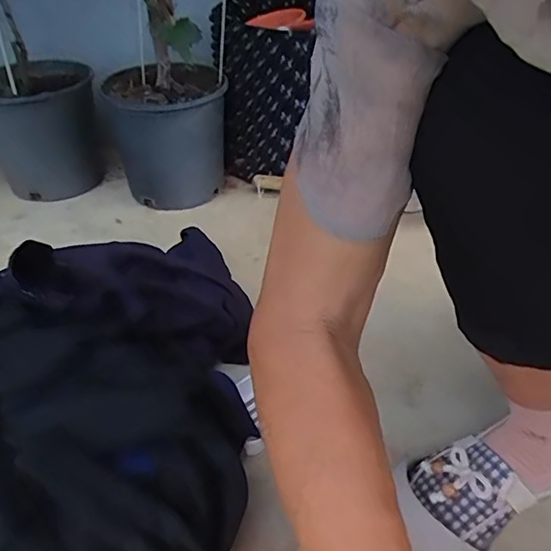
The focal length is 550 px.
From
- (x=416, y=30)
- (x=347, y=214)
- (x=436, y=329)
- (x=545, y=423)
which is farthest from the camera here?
(x=436, y=329)

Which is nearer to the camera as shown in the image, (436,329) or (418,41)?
(418,41)

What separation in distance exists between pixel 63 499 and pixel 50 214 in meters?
0.711

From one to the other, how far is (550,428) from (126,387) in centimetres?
38.1

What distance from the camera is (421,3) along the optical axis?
21.6cm

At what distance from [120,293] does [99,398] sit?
0.418ft

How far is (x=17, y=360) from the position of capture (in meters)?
0.536

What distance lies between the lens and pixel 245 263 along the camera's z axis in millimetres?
879

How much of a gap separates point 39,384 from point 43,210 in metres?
0.632

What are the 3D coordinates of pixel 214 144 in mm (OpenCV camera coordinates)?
(-116, -247, 1039)

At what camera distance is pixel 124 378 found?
537 millimetres

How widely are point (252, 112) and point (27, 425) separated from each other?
0.715m

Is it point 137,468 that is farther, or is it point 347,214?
point 137,468

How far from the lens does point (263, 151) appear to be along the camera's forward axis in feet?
3.526

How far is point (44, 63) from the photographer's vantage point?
1.243 metres

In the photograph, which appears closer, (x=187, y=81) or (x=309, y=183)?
(x=309, y=183)

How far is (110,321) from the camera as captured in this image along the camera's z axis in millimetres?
580

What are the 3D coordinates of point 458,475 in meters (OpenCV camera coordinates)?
(0.165, 0.180, 0.496)

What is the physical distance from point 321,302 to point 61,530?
33.3 centimetres

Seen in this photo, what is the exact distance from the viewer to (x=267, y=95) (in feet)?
3.291

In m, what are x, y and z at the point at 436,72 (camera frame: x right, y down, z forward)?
(0.068, -0.086, 0.233)

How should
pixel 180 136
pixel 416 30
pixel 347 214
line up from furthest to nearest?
1. pixel 180 136
2. pixel 347 214
3. pixel 416 30

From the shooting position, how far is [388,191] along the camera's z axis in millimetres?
264
